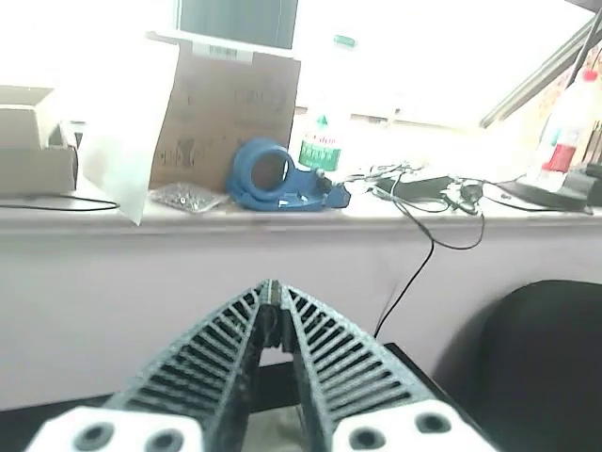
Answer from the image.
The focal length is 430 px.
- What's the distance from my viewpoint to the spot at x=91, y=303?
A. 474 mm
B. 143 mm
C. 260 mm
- A. 474 mm
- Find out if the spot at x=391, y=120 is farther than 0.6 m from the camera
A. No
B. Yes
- B. Yes
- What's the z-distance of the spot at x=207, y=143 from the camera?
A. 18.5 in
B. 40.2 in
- A. 18.5 in
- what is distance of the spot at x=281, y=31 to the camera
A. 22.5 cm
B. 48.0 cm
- B. 48.0 cm
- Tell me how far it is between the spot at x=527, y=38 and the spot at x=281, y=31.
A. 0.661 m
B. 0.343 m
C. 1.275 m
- A. 0.661 m
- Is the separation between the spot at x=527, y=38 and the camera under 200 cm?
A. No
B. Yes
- B. Yes
